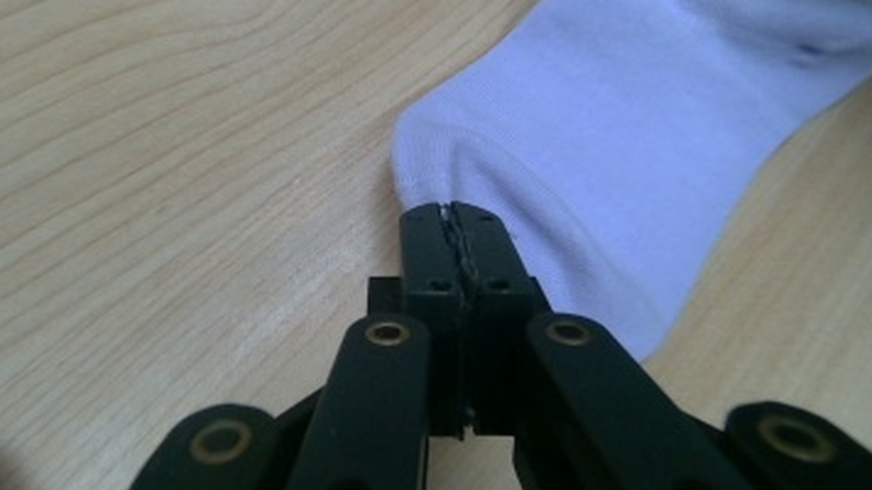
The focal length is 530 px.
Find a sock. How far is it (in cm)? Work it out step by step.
Location: (603, 133)
Endpoints: (533, 10), (747, 183)
Size in the image = sqrt((747 - 533)^2 + (183 - 10)^2) = 275 px
Physical size ≈ 8.0 cm
Depth = focal length * physical size / size in the image = 530 * 8.0 / 275 = 15.4 cm
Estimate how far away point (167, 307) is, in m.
0.12
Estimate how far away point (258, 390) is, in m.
0.11
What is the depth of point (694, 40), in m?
0.16
